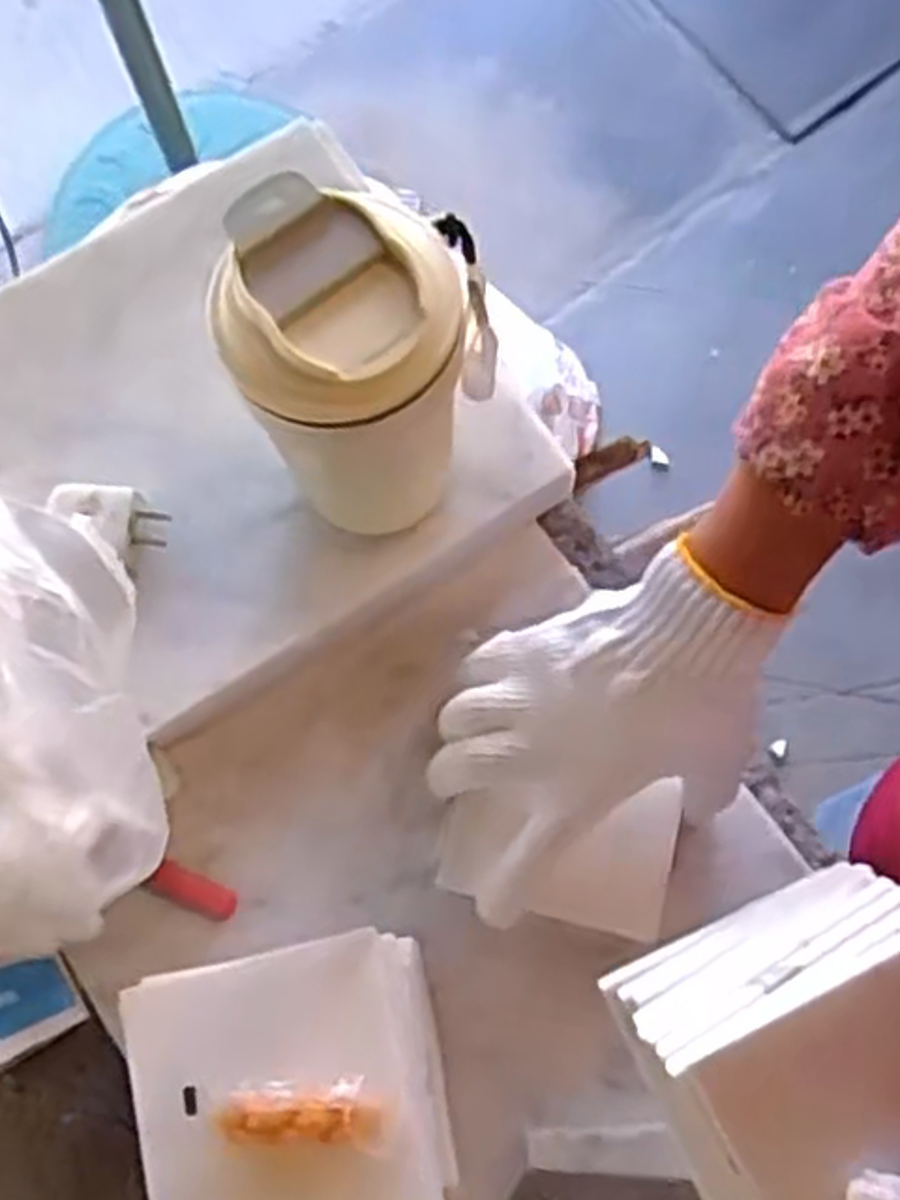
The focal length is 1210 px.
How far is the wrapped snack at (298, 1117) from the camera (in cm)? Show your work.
Opposite edges: (215, 1113), (384, 1112)
Real size: about 6.1 cm
Size in pixels = sqrt((384 - 215)^2 + (1113 - 1112)^2) = 169 px
Depth = focal length * real size / size in pixels = 1210 * 6.1 / 169 = 43.7 cm
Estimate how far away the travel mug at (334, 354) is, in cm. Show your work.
Opposite edges: (355, 190), (355, 534)
Real size: about 13.9 cm
Size in pixels = 534 - 190 = 344 px
Depth = focal length * real size / size in pixels = 1210 * 13.9 / 344 = 48.9 cm
